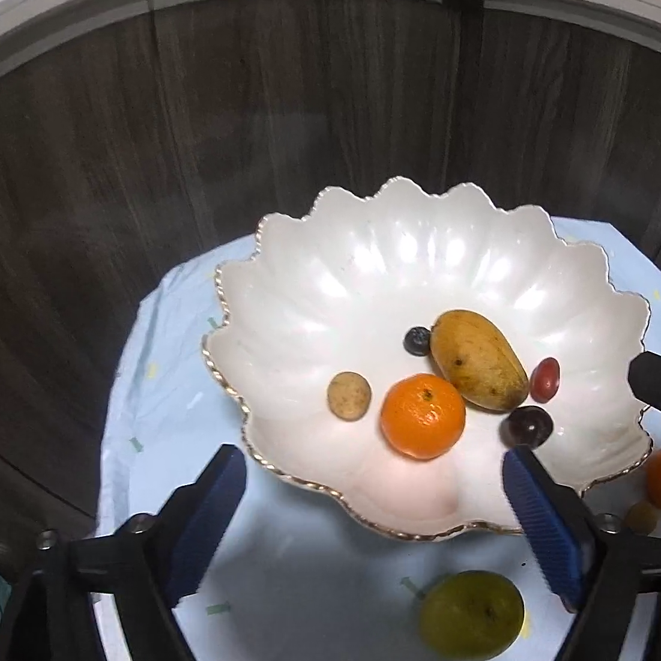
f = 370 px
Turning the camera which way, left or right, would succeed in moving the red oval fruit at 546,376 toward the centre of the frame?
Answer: right
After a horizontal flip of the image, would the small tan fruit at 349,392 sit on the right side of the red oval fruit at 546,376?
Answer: yes
